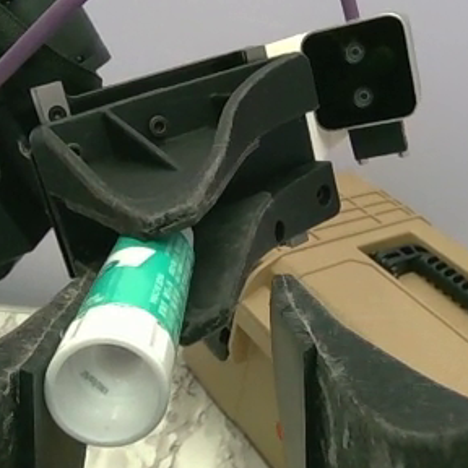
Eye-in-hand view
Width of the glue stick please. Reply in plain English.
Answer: The glue stick has a width of 1.8 centimetres.
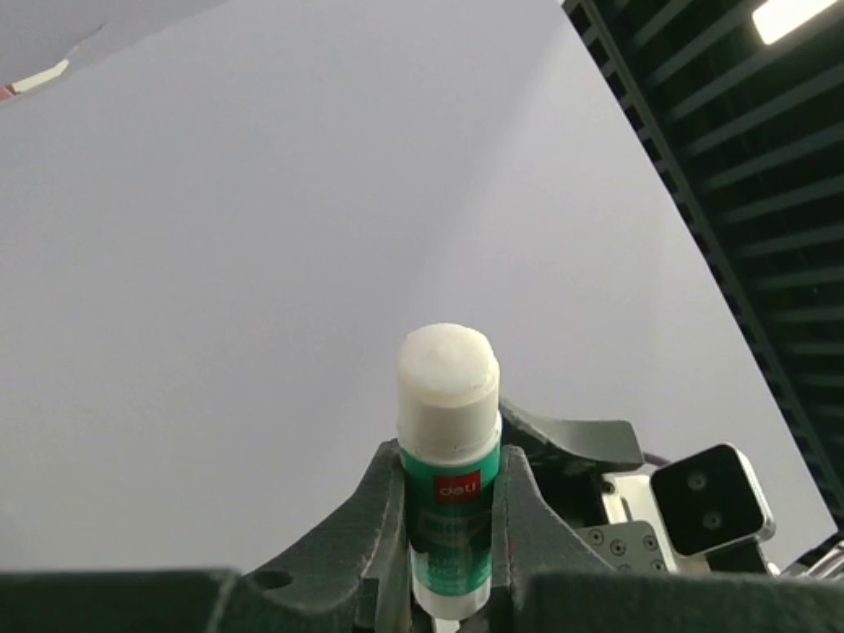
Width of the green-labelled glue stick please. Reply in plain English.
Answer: The green-labelled glue stick has a width of 1.8 centimetres.
